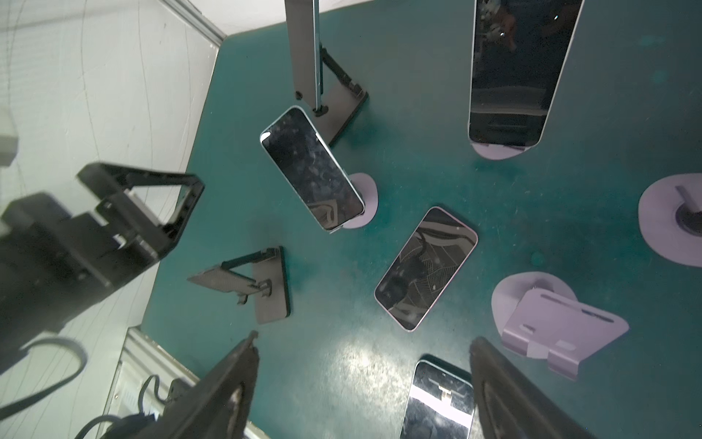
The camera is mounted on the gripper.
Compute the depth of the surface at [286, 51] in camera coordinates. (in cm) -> about 53.8 cm
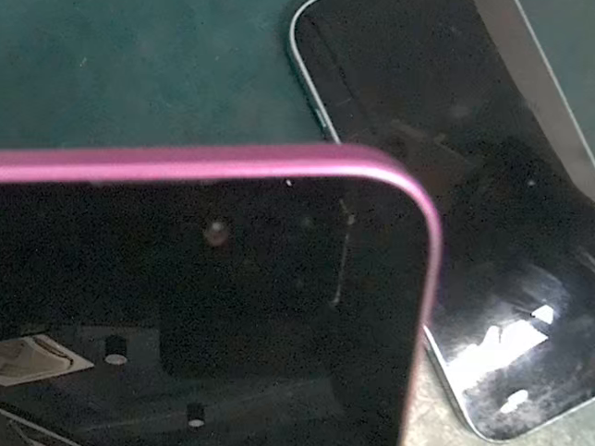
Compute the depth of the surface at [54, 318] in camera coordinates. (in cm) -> about 7.7 cm
